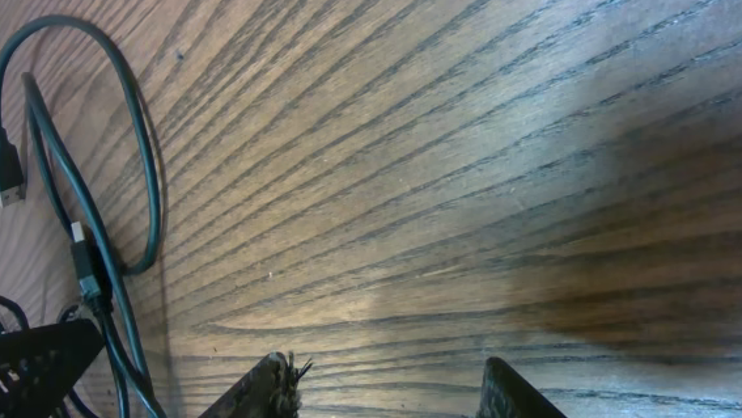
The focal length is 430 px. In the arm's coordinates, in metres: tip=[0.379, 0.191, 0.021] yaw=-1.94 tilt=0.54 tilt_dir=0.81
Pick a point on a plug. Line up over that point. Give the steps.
Plug: at (5, 172)
Spot straight below the gripper: (444, 323)
Gap right in the image ≈ -0.262 m
Gap up in the image ≈ 0.029 m
Image right, in the arm's axes = (cos(yaw), sin(yaw)) = (cos(-1.94), sin(-1.94)) = (-0.361, -0.933)
Image up, in the arm's axes = (-sin(yaw), cos(yaw)) = (0.933, -0.361)
Move = gap right · image right + gap up · image up = -0.262 · (-0.361, -0.933) + 0.029 · (0.933, -0.361) = (0.122, 0.234) m
Goal = tip + move = (0.379, 0.191) + (0.122, 0.234) = (0.501, 0.425) m
Distance to move = √(0.122² + 0.234²) = 0.264 m
Lined up to begin with (within 0.02 m)? 0.264 ≥ 0.02, so no
